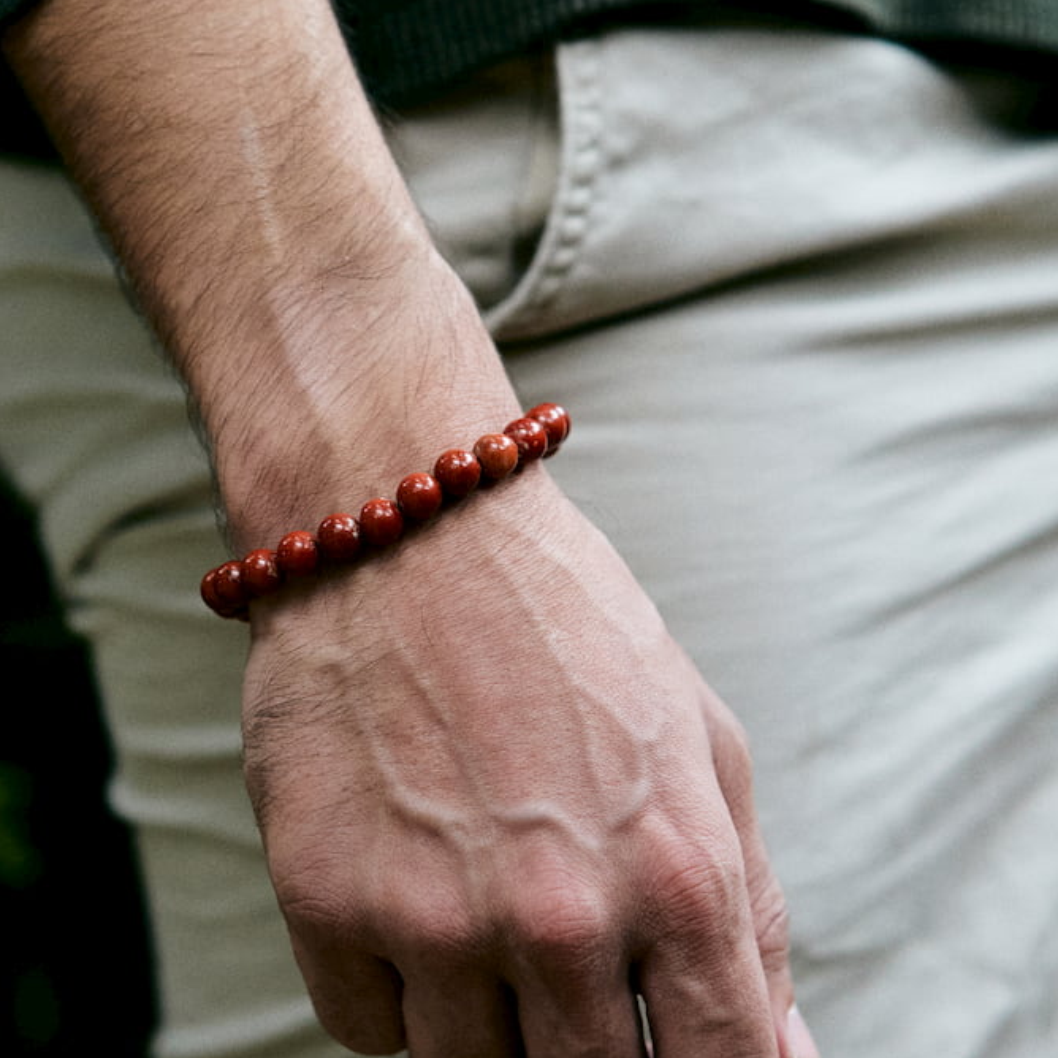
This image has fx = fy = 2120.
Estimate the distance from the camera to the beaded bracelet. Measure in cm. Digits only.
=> 37.8
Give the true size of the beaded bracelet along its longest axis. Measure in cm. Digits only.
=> 7.3
